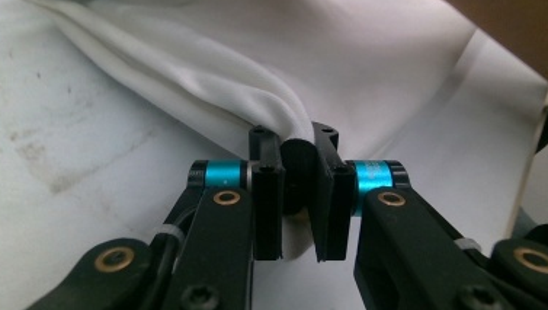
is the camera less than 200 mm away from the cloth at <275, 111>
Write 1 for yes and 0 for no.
1

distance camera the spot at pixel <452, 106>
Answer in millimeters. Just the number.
211

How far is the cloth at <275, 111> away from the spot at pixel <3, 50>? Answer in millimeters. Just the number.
119

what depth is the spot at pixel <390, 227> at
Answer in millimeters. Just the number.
66

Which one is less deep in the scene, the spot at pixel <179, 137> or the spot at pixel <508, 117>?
spot at pixel <179, 137>

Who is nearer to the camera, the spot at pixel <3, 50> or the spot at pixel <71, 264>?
spot at pixel <71, 264>

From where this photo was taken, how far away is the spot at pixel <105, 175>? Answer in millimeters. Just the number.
109

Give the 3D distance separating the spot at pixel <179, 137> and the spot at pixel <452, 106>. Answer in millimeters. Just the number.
181

